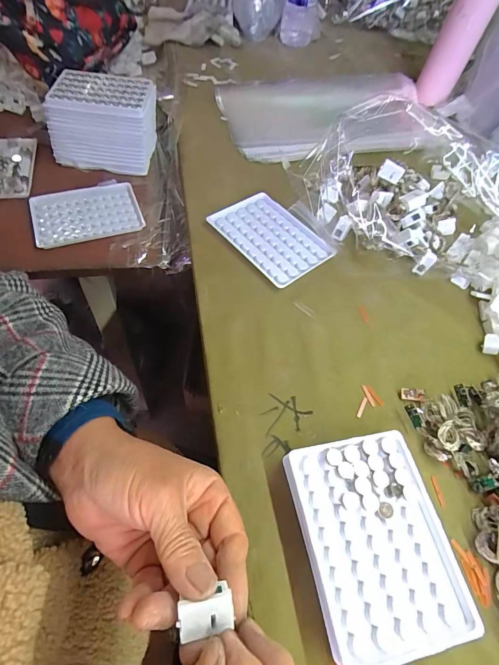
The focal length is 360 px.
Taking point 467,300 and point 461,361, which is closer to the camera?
point 461,361

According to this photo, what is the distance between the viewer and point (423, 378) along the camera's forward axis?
1.128 ft

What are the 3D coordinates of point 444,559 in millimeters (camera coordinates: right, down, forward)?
(134, 156, 246)

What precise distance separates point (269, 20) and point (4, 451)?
2.973 ft

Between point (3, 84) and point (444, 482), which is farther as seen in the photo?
point (3, 84)

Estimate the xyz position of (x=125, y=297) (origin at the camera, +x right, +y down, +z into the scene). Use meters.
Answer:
(-0.355, -0.101, 1.025)

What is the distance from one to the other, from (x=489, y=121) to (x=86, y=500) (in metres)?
0.742

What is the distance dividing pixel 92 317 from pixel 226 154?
1.116ft

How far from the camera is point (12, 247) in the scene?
1.426 ft

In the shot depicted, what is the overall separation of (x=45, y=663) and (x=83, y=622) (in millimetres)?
37

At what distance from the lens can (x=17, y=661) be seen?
172 mm

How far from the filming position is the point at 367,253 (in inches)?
16.47

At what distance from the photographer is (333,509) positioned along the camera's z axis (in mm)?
255

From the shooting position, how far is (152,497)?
19.7cm

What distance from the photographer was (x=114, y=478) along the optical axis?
0.205 metres

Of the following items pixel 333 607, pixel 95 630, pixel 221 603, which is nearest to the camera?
pixel 221 603

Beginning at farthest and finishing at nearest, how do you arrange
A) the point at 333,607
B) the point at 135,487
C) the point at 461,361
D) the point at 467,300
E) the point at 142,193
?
the point at 142,193 > the point at 467,300 > the point at 461,361 > the point at 333,607 > the point at 135,487

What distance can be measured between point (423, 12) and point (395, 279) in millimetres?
766

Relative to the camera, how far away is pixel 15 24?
20.32 inches

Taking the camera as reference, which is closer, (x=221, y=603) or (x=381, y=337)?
(x=221, y=603)

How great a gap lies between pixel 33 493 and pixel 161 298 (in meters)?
0.822

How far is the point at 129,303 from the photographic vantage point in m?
1.039

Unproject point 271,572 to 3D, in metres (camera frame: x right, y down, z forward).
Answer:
(0.015, 0.164, 0.245)
